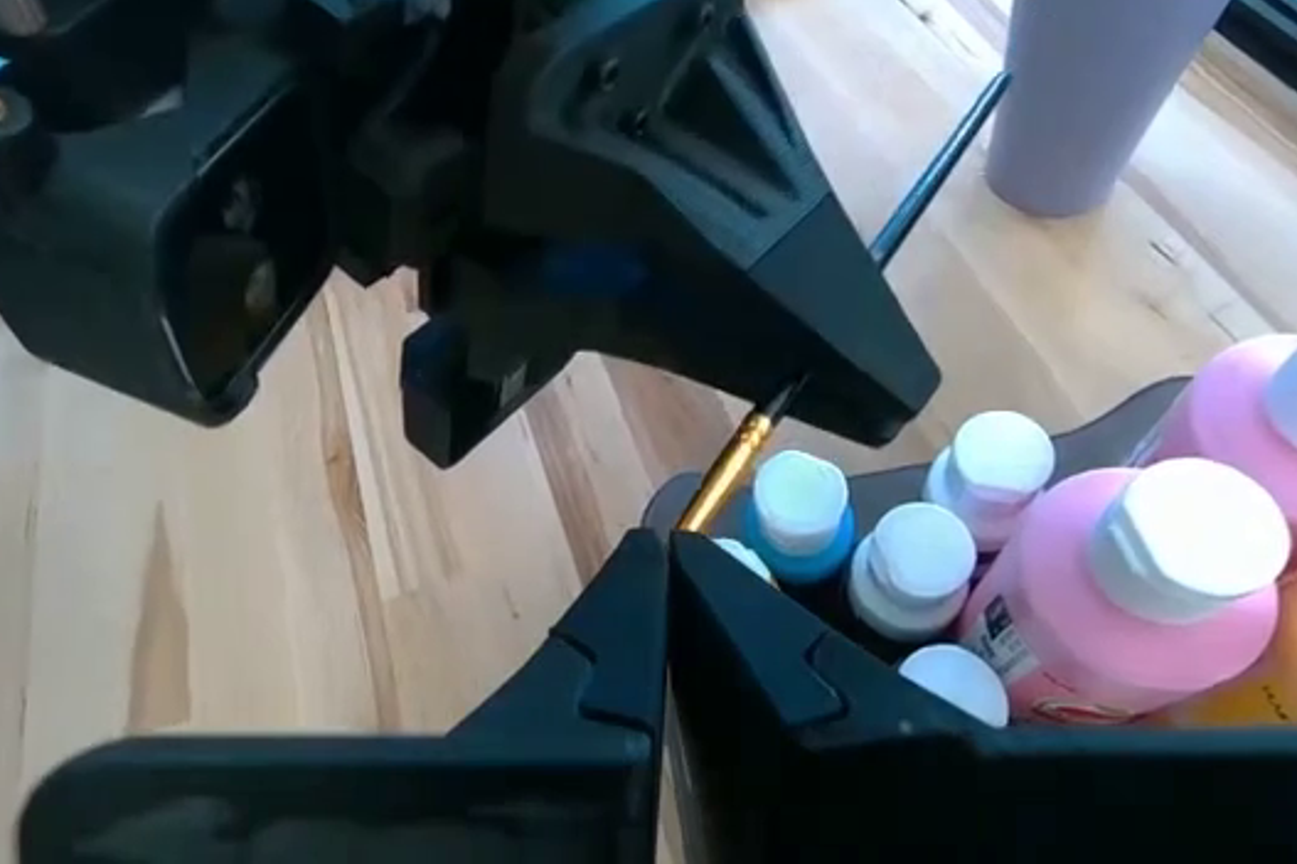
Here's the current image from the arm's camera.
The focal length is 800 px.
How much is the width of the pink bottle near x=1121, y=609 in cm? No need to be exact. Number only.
5
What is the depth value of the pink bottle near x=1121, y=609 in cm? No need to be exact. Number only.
16
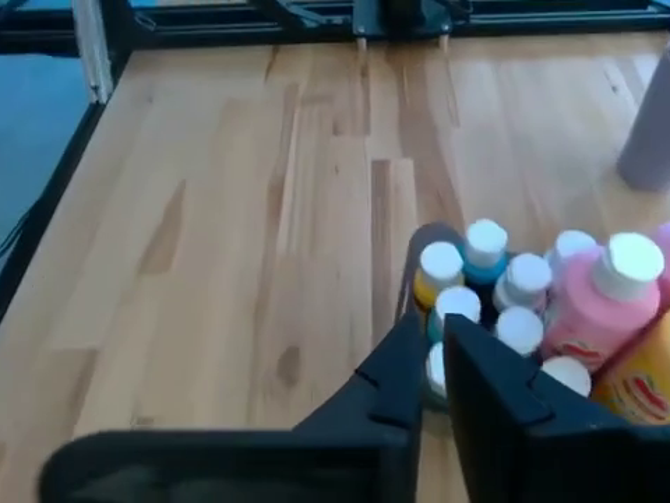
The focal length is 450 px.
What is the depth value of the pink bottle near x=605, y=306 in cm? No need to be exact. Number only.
23
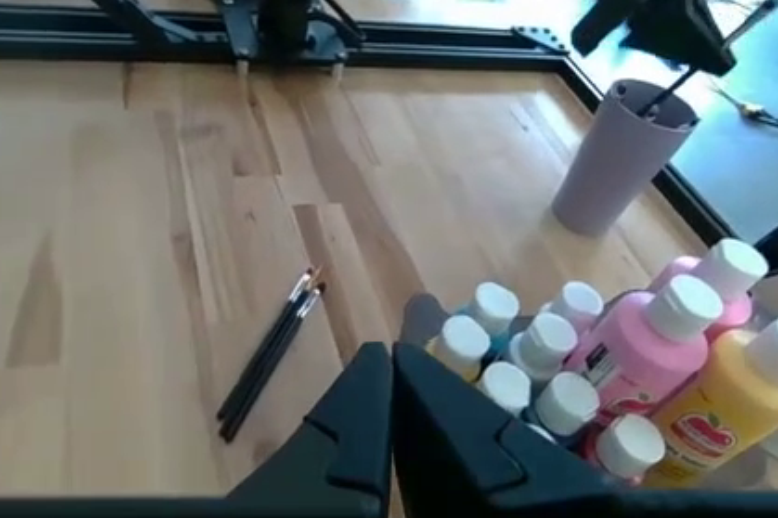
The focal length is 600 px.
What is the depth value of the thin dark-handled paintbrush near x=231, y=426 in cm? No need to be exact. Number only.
37
